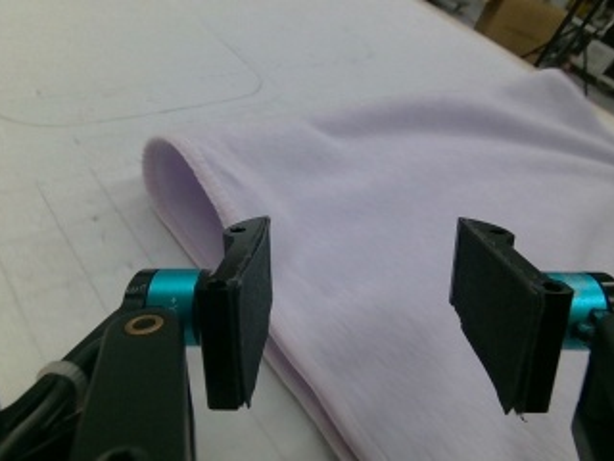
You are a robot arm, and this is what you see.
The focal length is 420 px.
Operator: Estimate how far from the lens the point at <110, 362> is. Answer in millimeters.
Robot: 60 mm or so.
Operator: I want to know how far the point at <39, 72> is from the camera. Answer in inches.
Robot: Somewhere near 8.1 in.
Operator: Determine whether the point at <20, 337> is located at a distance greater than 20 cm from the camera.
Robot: no
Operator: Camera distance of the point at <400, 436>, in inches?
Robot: I'd say 4.9 in.
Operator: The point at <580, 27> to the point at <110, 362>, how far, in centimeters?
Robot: roughly 317.5 cm
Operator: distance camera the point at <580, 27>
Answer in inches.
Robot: Roughly 96.1 in.
